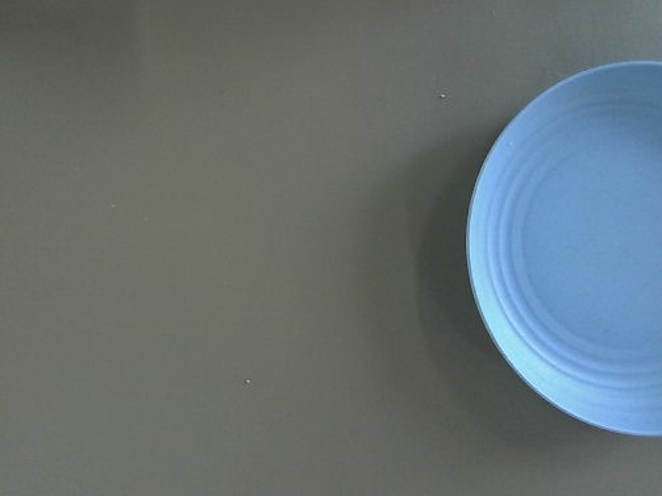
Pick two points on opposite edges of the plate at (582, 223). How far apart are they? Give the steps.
True span ≈ 21.0 cm
Edge pixels: (581, 74), (581, 419)
Span in pixels = 419 − 74 = 345 px
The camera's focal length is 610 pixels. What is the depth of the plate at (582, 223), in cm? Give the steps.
Distance = focal length × true span / span in pixels = 610 × 21.0 / 345 = 37.1 cm
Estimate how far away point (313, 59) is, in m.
0.40
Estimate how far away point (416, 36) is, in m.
0.40
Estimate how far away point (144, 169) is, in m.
0.39
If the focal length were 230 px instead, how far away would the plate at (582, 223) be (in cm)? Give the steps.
Distance = focal length × true span / span in pixels = 230 × 21.0 / 345 = 14.0 cm
